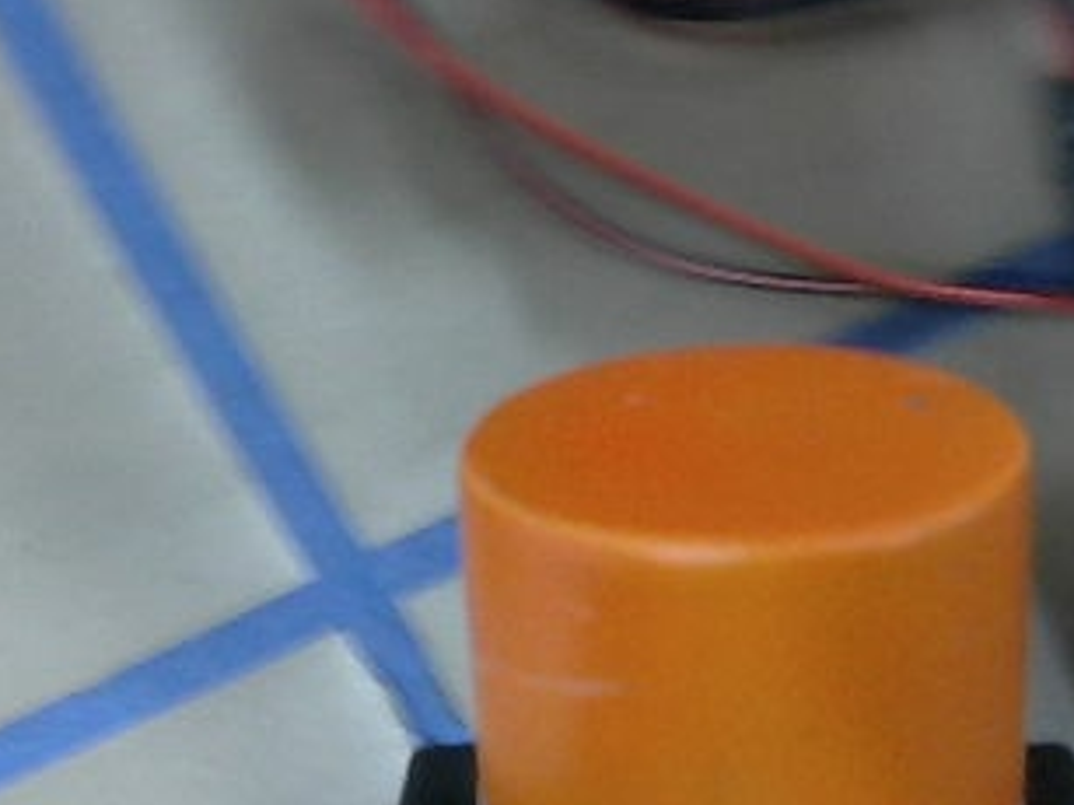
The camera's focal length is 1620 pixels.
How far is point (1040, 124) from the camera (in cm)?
25.5
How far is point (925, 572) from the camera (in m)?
0.11
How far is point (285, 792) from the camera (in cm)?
27.9
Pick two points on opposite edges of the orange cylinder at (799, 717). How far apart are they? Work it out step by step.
Actual size ~ 4.2 cm
Edges: (477, 717), (1026, 717)
Size in pixels = 1026 - 477 = 549 px
